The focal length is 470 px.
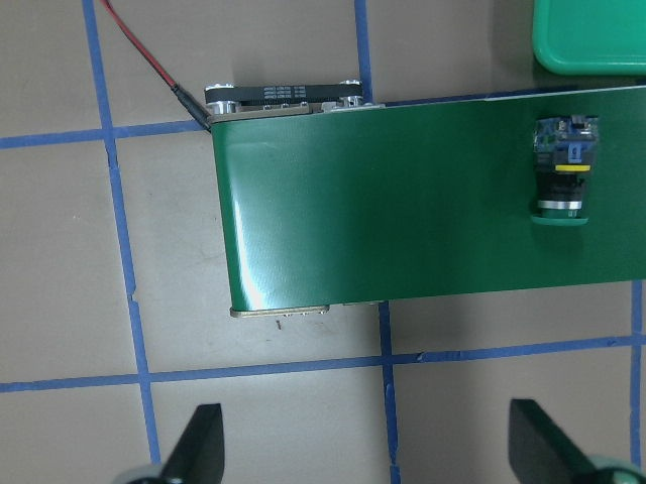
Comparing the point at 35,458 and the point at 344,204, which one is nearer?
the point at 344,204

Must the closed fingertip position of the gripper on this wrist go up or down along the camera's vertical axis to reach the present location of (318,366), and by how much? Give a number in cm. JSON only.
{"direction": "down", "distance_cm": 6.3}

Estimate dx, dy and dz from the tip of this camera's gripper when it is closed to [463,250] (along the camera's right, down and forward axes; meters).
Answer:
(0.096, -0.052, 0.206)

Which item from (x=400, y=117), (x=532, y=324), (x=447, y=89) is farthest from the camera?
(x=532, y=324)

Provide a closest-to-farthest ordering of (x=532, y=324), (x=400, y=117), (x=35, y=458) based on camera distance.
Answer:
(x=400, y=117) → (x=532, y=324) → (x=35, y=458)

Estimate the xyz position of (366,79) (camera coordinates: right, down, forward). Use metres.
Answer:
(0.037, -0.147, 0.417)

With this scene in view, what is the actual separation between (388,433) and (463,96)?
33.0cm

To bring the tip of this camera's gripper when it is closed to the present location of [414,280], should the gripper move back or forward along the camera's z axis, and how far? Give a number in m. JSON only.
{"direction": "forward", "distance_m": 0.209}

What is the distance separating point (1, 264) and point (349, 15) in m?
0.40

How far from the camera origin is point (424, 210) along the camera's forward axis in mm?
363

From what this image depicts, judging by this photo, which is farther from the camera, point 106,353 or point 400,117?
point 106,353

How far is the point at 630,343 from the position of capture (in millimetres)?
448

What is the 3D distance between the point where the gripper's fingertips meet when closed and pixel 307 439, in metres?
0.34

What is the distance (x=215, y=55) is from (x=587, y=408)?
1.599 ft

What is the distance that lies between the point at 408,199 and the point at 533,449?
25.2 centimetres

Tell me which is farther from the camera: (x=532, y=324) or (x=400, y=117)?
(x=532, y=324)

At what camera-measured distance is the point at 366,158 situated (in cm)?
35.8

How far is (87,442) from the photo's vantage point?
0.47m

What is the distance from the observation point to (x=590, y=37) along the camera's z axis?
40.6cm

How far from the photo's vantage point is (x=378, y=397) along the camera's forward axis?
1.514 feet

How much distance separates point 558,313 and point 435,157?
0.21 meters

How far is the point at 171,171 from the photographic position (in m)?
0.43

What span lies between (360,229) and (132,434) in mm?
320

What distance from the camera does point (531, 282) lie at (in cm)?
36.9

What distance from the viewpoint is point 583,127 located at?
0.34 metres

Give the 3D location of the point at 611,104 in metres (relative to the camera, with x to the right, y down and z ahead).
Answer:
(0.215, -0.105, 0.351)

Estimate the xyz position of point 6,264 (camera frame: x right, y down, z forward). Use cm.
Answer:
(-30.7, 2.0, 44.8)
